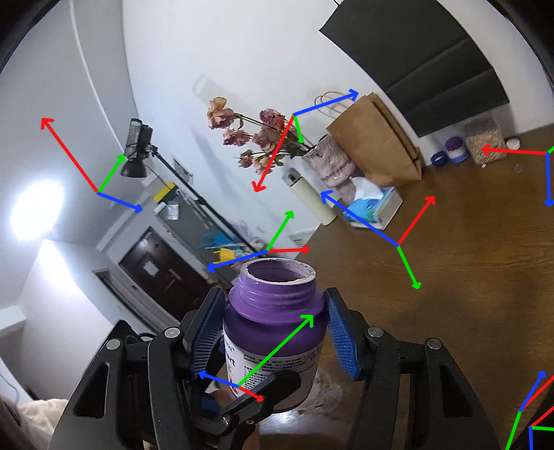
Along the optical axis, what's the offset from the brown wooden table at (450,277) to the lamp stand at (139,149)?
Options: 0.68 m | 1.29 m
0.68 m

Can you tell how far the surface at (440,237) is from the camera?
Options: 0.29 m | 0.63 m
0.29 m

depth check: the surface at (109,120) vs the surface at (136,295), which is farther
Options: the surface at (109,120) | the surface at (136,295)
the surface at (136,295)

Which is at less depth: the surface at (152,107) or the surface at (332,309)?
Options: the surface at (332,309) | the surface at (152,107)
the surface at (332,309)

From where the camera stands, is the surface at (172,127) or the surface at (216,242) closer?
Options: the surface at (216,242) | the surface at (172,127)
the surface at (172,127)

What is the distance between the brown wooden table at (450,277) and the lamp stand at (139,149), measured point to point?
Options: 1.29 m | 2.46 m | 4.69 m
1.29 m

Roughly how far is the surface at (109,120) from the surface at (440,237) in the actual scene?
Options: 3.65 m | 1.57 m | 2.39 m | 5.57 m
2.39 m

